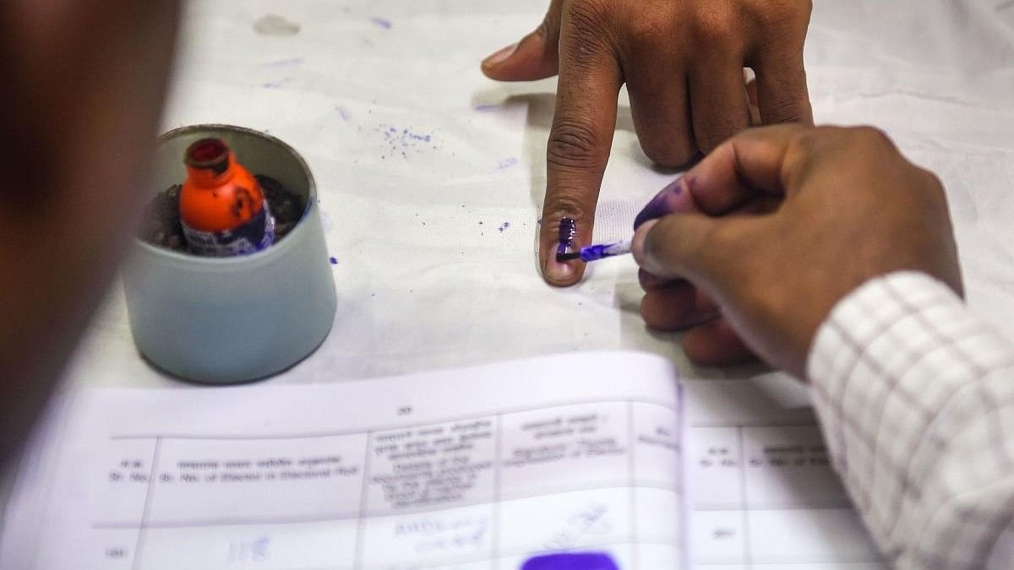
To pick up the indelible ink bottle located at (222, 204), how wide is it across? 2.8 cm
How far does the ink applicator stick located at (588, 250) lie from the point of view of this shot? 52.8 cm
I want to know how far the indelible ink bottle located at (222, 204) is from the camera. 46.7 cm
